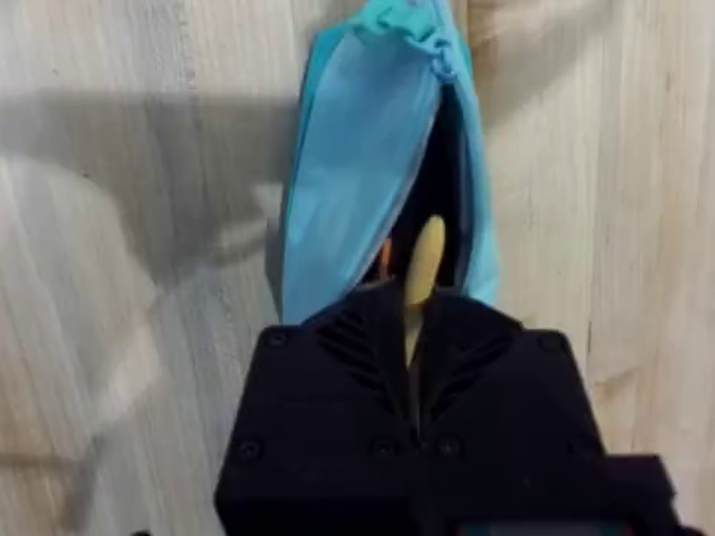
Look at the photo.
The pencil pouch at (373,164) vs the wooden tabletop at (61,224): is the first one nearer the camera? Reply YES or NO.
YES
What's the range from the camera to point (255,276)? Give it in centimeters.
~27.7cm
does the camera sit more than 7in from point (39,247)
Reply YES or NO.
YES
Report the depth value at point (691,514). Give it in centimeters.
~45.1cm
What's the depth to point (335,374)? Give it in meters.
~0.133m
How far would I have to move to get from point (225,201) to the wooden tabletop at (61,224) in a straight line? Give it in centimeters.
~6.7cm
